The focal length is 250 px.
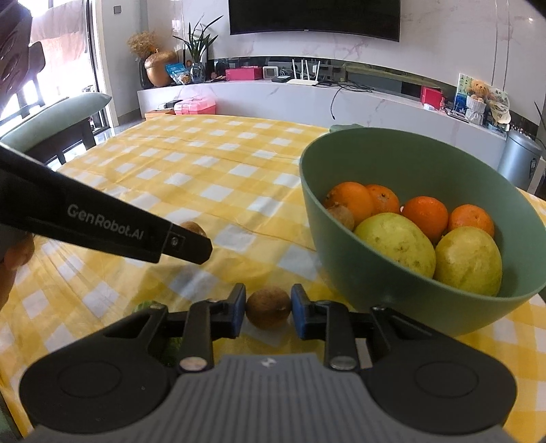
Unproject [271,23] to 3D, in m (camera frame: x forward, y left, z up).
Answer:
(1.342, -0.021, 1.423)

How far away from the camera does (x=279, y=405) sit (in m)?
0.043

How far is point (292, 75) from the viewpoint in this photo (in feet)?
5.220

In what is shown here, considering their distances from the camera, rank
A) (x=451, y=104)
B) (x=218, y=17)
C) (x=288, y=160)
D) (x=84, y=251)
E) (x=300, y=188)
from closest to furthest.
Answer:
(x=84, y=251) < (x=300, y=188) < (x=288, y=160) < (x=451, y=104) < (x=218, y=17)

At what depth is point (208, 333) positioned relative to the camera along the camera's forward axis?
7.2 cm

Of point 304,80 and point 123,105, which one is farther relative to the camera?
point 123,105

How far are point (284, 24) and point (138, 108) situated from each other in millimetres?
1756

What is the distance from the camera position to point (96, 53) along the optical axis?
1611 millimetres

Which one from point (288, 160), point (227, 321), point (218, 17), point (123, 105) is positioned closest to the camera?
point (227, 321)

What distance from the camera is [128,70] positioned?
1.938m

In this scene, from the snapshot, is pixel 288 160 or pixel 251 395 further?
pixel 288 160

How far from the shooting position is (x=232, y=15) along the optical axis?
1.385 metres

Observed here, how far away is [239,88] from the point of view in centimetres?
160.4

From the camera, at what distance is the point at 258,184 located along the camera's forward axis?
287 millimetres

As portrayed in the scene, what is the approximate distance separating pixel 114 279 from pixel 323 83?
1.682 meters

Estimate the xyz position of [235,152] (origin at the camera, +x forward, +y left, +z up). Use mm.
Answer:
(357, 48, 112)

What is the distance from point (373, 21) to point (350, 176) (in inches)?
62.86

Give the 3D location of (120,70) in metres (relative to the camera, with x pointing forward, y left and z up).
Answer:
(1.879, 1.483, 1.598)

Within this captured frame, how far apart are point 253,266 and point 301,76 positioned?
1.766 metres

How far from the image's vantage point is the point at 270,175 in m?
0.302

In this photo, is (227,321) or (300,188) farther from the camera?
(300,188)

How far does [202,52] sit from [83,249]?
214.9 cm

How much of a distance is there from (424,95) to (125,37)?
8.853 feet
